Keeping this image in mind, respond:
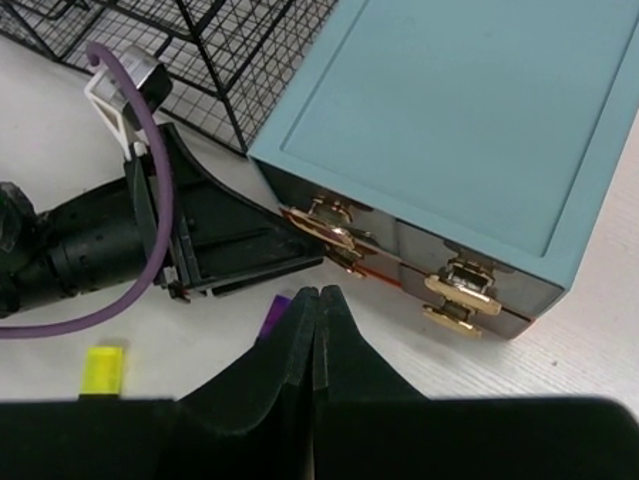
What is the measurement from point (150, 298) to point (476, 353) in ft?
0.770

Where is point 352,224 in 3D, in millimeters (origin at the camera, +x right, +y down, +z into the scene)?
(17, -8, 296)

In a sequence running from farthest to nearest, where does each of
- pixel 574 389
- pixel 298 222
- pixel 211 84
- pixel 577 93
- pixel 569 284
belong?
pixel 211 84
pixel 574 389
pixel 298 222
pixel 577 93
pixel 569 284

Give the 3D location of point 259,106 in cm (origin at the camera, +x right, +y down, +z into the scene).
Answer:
(-4.8, -10.9, 45.7)

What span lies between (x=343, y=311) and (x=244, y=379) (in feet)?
0.133

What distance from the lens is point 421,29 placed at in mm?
283

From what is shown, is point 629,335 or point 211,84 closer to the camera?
point 629,335

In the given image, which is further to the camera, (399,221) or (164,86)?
(164,86)

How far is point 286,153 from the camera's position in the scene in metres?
0.273

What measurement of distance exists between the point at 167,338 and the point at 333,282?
4.93 inches

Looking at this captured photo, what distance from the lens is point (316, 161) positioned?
0.881ft

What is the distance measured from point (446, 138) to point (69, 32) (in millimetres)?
411

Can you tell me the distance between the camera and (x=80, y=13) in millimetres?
521

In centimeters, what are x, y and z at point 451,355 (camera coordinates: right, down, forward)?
(8.8, 7.6, 37.1)

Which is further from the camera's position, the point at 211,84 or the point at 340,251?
the point at 211,84

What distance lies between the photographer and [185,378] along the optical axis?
39.5 cm

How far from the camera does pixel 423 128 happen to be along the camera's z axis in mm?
265

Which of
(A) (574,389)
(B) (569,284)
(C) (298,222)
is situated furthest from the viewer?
(A) (574,389)

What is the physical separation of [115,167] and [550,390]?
36.4 centimetres

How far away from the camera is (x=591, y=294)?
0.367 m

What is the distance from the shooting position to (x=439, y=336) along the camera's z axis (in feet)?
1.233

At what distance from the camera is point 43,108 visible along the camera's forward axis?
493mm

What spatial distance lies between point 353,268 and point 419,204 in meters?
0.131
